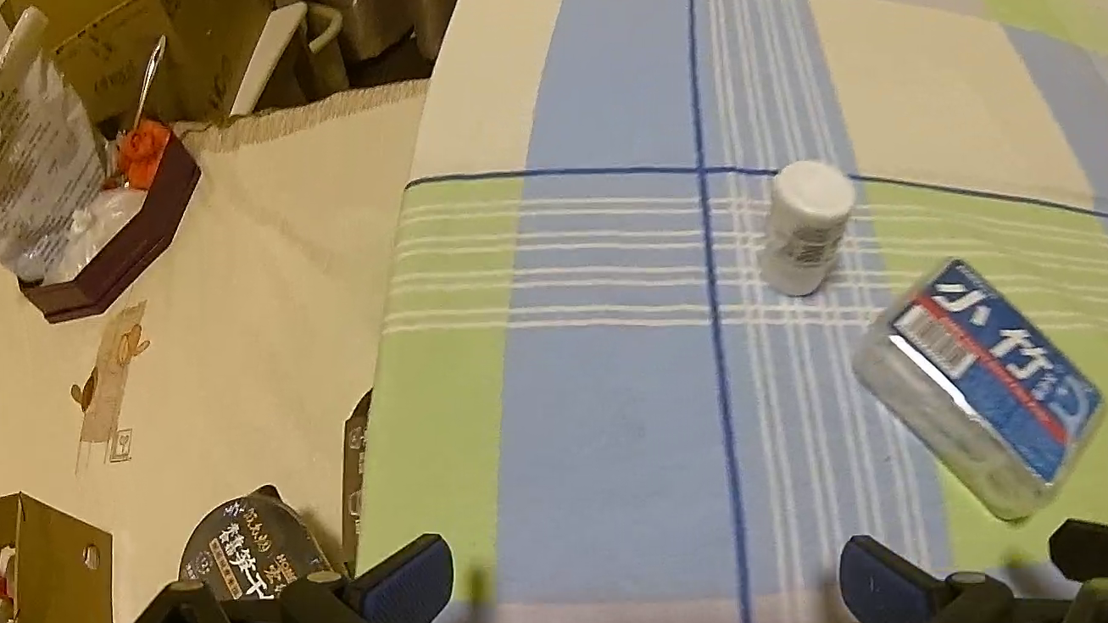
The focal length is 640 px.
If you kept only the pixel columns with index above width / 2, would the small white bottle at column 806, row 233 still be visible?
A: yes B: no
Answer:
A
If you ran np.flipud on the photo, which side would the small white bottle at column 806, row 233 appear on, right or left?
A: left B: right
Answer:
B
